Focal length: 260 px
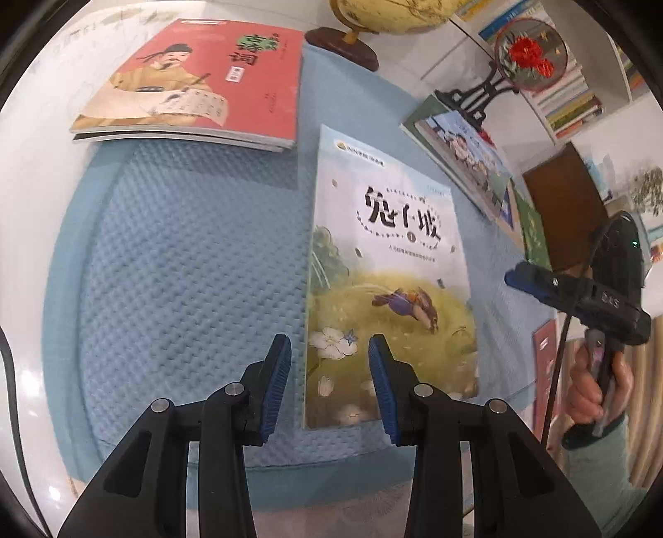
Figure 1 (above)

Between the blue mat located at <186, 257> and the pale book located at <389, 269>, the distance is 13.9 cm.
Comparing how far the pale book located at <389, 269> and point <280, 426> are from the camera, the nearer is point <280, 426>.
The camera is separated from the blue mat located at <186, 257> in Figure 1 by 12.5 cm.
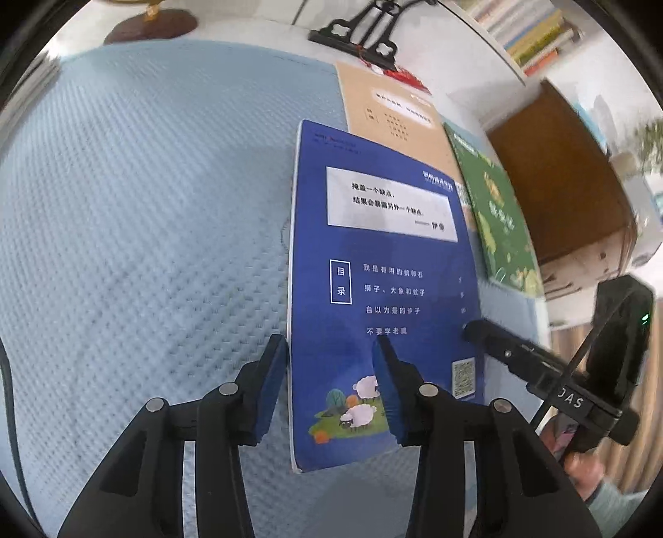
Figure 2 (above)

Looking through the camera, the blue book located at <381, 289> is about 15.7 cm away.
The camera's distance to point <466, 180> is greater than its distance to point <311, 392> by 13.8 cm.
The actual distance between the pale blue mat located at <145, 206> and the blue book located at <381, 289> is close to 15.4 cm.
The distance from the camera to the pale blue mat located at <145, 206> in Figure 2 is 11.8 cm.
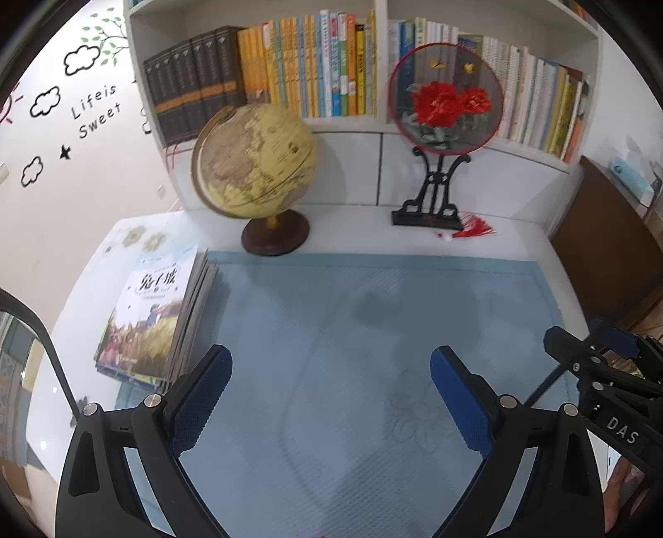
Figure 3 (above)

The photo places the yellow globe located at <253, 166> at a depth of 30.5 cm.
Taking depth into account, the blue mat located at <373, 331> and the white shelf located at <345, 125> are 37.4 cm apart.
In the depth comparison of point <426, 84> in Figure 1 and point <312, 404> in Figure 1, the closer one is point <312, 404> in Figure 1.
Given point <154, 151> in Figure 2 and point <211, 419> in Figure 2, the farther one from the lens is point <154, 151> in Figure 2.
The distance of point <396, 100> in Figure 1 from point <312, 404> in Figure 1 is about 38.0 cm.
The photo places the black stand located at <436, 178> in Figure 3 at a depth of 42.8 cm.
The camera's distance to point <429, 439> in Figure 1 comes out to 5.4 cm.
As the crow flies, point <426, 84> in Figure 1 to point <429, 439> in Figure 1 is 65.0 cm.
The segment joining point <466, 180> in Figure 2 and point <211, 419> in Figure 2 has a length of 32.6 cm.
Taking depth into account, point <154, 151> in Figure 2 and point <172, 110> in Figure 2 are 4.5 cm apart.
